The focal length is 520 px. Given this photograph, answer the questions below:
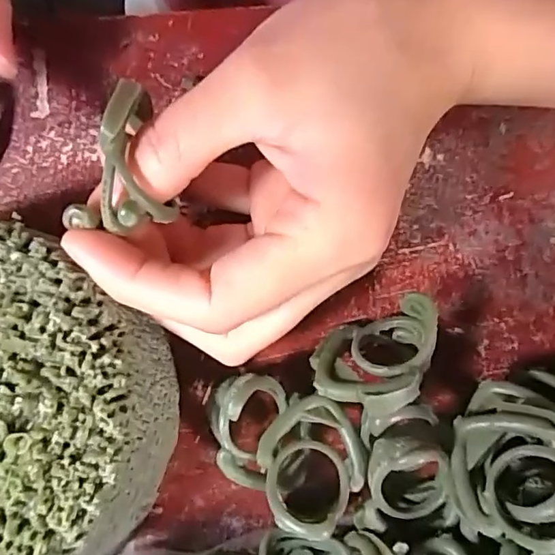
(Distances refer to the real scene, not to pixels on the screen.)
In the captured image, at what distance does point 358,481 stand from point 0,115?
0.176m

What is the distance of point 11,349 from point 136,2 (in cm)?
36.1

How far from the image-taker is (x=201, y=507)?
0.523 feet

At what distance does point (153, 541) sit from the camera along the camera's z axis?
158 mm

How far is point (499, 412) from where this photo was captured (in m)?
0.139

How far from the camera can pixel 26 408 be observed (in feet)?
0.404

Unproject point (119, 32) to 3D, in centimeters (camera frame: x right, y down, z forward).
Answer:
(-6.0, -9.3, 19.5)

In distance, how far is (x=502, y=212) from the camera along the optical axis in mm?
178

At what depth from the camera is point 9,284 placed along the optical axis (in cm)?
13.2

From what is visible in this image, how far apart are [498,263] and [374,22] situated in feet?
0.296

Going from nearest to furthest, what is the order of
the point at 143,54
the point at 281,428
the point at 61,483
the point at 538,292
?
the point at 61,483 → the point at 281,428 → the point at 538,292 → the point at 143,54

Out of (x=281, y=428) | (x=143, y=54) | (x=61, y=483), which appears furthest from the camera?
(x=143, y=54)

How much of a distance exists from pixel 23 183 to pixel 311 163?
0.115 meters

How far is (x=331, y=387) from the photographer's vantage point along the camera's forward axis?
0.480 feet

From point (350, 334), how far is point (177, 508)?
0.076m

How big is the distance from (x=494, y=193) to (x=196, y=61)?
118 millimetres

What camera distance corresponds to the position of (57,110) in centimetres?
19.0

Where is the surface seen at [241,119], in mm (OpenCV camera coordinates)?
(-9, -38, 124)

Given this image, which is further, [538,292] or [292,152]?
[538,292]

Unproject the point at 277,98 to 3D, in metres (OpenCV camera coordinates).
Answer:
(0.000, -0.042, 0.122)

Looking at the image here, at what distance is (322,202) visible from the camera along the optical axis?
0.395 ft

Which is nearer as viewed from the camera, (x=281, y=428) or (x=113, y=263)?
(x=113, y=263)

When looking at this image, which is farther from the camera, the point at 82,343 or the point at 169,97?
the point at 169,97
